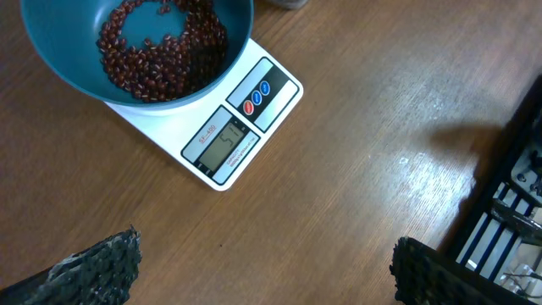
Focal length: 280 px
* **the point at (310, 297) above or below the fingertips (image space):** below
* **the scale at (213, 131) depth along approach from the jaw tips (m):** 0.198
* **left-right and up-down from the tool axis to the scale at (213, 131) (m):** left: 0.060, then down: 0.035
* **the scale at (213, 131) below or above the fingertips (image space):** above
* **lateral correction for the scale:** left
